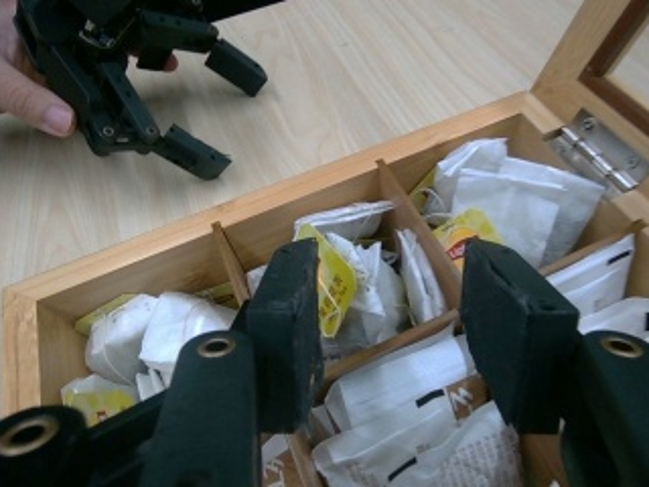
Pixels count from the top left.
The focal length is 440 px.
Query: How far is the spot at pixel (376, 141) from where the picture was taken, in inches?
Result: Roughly 11.4in.
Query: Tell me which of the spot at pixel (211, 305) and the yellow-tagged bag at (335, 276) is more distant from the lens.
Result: The spot at pixel (211, 305).
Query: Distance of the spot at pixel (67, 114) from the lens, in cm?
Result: Roughly 24.7cm.
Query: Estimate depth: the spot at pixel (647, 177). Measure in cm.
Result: Roughly 15.5cm.
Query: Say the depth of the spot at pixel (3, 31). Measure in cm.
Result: Roughly 25.2cm.
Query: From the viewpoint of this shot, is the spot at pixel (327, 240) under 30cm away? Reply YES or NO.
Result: YES.
